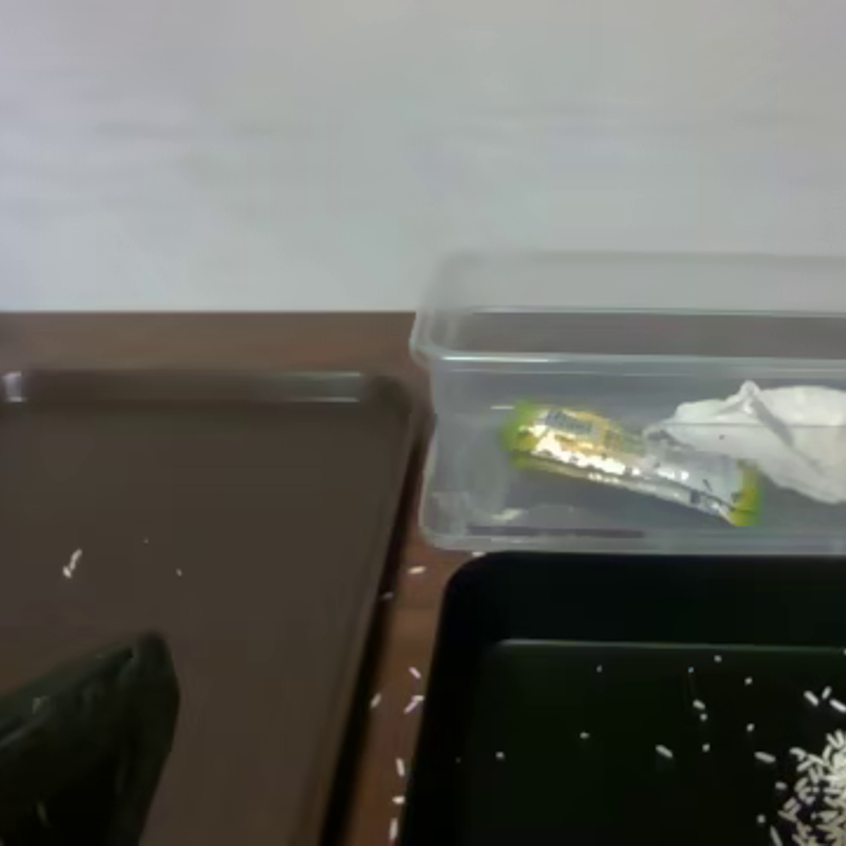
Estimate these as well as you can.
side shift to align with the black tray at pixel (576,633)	right: 1.4 cm
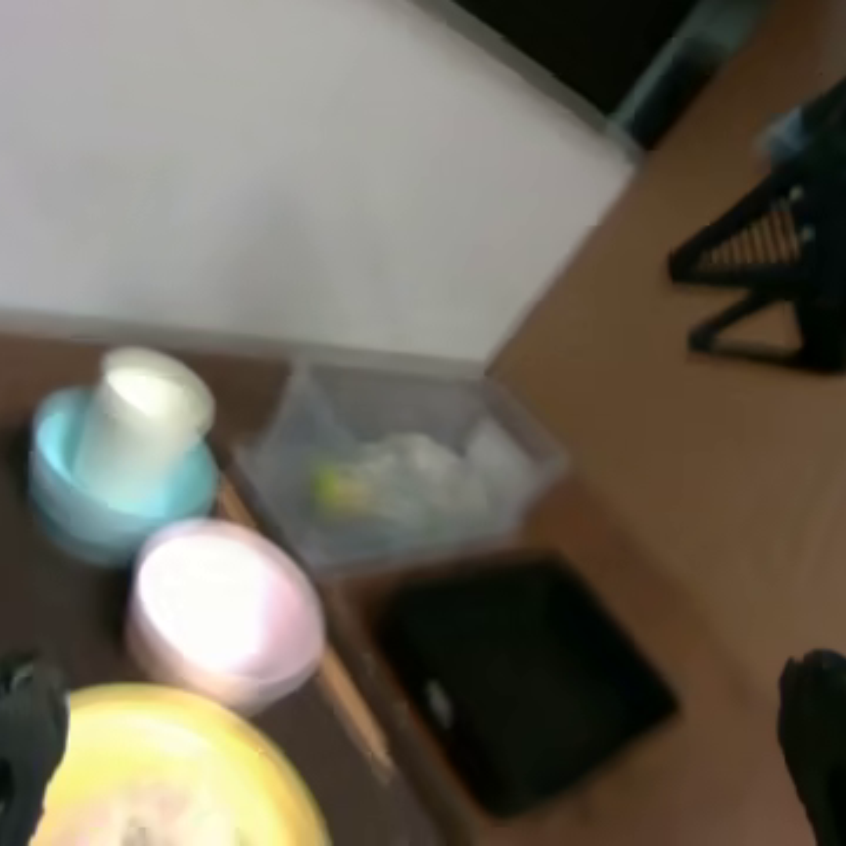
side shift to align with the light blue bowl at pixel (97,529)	left: 19.8 cm
